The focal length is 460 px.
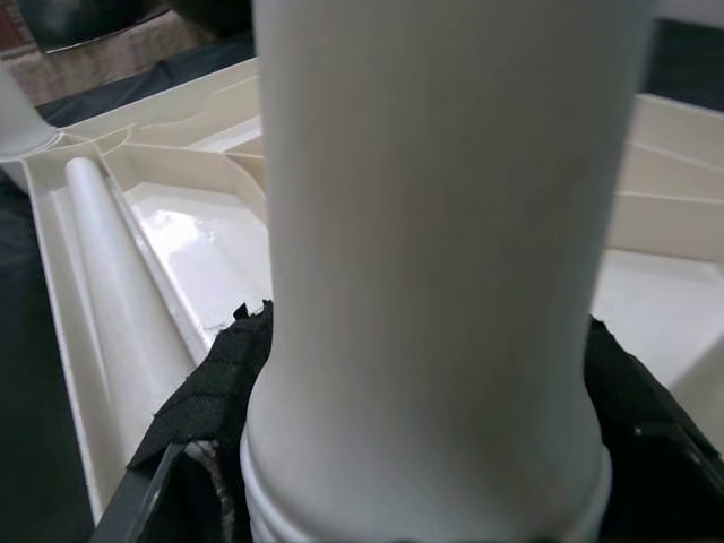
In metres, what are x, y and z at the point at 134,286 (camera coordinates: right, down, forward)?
(-0.118, 0.009, 0.232)

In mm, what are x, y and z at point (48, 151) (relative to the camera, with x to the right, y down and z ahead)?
(-249, -92, 358)

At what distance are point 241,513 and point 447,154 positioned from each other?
0.176ft

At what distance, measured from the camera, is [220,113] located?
40.6cm

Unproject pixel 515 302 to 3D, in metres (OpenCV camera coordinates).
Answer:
(0.020, 0.004, 0.060)

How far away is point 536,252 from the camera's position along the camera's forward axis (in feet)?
0.192

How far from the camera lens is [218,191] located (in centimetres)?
33.2

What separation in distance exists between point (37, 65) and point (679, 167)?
0.949 metres

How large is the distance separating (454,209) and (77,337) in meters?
0.218

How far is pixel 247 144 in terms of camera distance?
0.318m

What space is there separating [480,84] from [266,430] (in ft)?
0.167

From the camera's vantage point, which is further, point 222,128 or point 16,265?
point 222,128

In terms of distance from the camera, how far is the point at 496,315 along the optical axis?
61 mm

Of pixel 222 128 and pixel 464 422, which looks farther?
pixel 222 128

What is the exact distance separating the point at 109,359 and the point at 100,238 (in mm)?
101

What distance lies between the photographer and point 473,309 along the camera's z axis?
0.060 metres

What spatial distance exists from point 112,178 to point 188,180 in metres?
0.061

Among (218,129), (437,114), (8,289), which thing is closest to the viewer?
(437,114)

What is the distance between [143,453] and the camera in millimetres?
60

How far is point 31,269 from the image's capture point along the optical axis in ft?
0.964

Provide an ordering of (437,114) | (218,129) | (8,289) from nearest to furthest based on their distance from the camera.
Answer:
1. (437,114)
2. (8,289)
3. (218,129)

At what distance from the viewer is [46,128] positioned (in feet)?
1.218

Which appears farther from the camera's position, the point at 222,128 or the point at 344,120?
the point at 222,128
